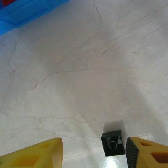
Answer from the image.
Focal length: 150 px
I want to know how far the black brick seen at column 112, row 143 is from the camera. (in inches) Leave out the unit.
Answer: 8.9
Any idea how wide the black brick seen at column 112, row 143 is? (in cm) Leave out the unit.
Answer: 3.1
